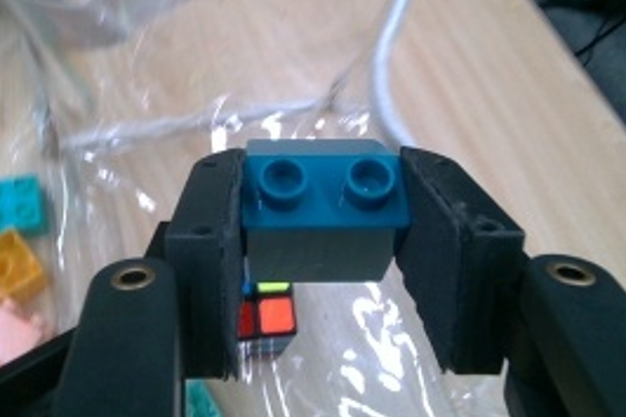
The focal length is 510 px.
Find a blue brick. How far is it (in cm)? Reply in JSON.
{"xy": [10, 196], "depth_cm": 27.7}
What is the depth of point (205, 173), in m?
0.09
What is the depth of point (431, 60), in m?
0.41
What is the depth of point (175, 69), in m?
0.37
